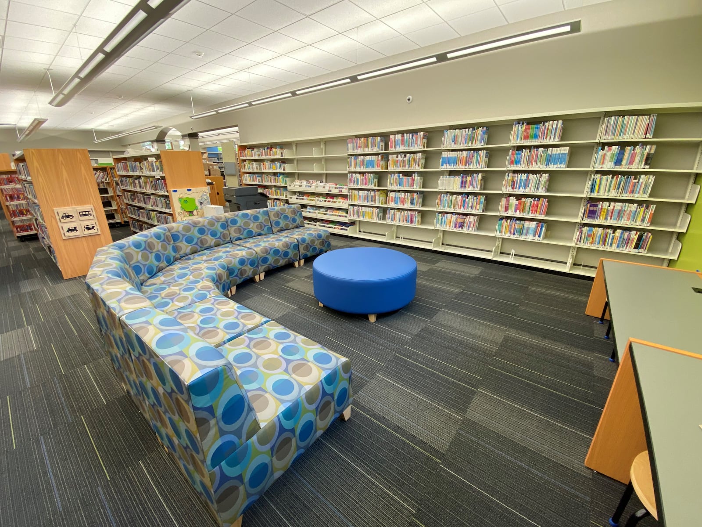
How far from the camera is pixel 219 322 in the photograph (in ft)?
6.94

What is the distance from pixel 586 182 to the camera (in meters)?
3.73

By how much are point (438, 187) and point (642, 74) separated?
2.66 meters

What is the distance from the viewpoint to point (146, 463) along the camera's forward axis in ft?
5.26

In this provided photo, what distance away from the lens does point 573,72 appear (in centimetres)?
369

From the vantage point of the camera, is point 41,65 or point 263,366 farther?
point 41,65

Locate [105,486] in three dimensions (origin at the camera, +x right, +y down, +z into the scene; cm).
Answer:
(-128, 117, 149)

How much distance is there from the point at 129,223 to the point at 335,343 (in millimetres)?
7815

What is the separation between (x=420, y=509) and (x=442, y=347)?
4.42 ft

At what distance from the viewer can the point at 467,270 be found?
14.2 feet

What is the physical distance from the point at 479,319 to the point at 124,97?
9586 mm

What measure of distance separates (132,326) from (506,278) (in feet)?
13.8

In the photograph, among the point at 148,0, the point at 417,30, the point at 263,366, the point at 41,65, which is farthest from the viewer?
the point at 41,65

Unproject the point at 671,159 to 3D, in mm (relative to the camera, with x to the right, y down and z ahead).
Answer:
(3765, -1217, 3338)

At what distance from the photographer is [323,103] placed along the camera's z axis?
6.29 m

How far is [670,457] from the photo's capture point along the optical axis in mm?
807

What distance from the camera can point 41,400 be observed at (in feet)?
6.76

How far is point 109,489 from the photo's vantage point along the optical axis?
1479 millimetres

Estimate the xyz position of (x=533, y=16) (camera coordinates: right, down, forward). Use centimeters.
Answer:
(239, -324, 374)

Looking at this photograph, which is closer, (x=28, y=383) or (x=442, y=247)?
(x=28, y=383)

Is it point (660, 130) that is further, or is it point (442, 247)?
point (442, 247)

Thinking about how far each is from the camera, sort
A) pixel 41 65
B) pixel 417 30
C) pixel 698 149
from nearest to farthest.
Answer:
pixel 698 149 → pixel 417 30 → pixel 41 65

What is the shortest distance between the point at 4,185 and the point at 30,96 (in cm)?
217
